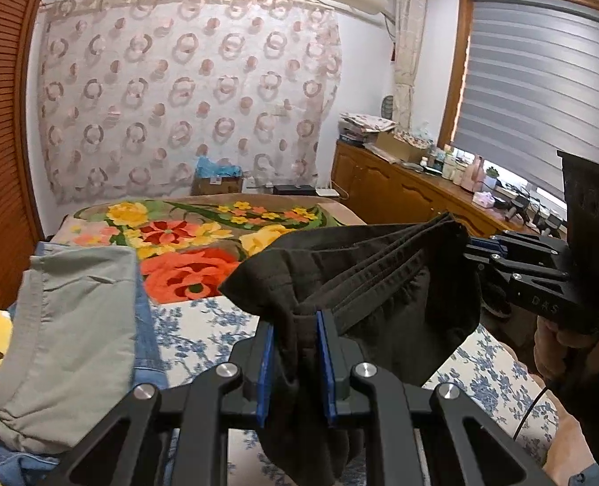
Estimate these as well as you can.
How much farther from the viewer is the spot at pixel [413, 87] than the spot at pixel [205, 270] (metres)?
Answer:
0.98
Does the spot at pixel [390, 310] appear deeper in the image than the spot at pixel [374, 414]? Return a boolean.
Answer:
True
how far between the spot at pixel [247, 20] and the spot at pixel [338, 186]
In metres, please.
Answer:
1.56
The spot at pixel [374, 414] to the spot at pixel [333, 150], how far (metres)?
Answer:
2.38
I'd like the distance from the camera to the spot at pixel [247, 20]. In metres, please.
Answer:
1.40
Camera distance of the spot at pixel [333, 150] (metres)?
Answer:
2.26
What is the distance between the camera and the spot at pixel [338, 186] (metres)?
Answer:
2.32
